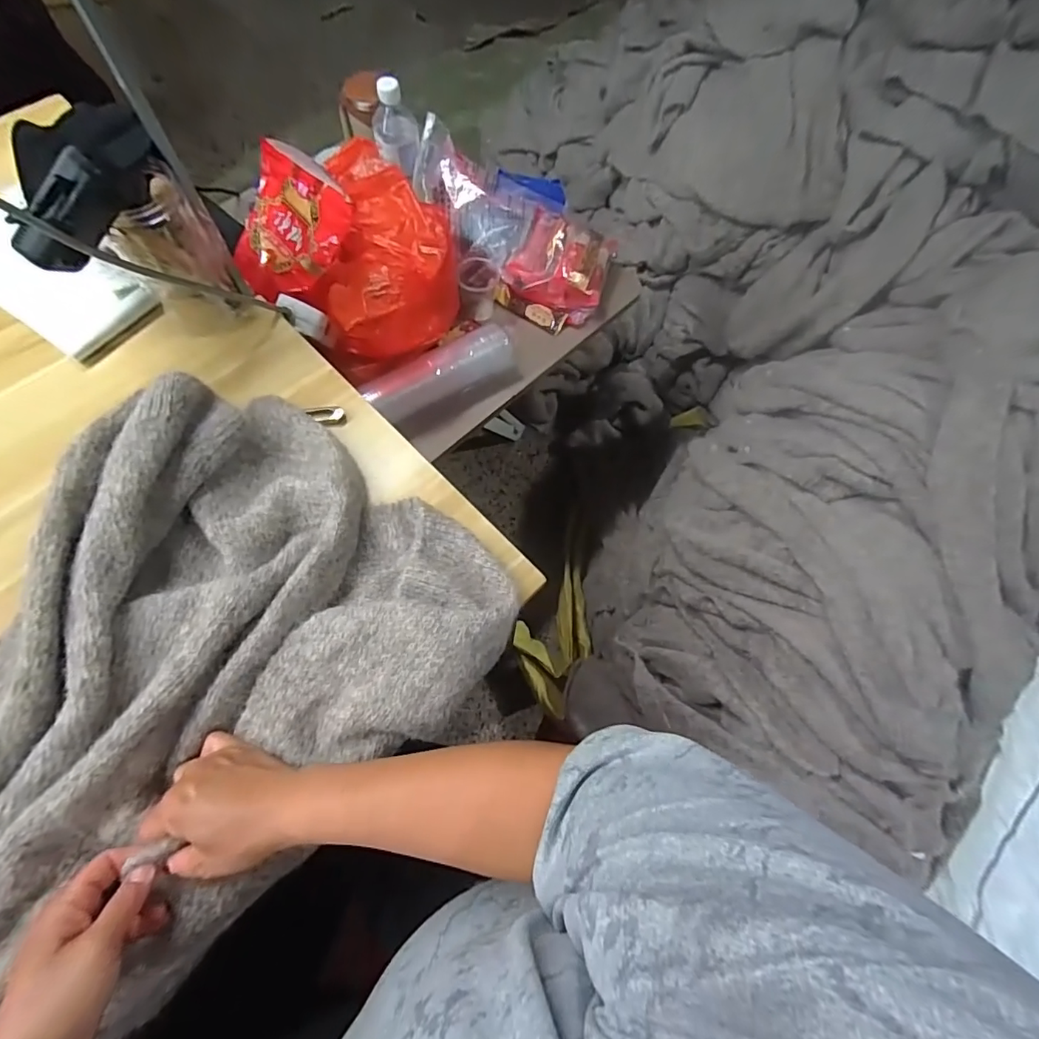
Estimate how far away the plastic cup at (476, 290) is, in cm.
82.3
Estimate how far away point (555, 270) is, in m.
0.79
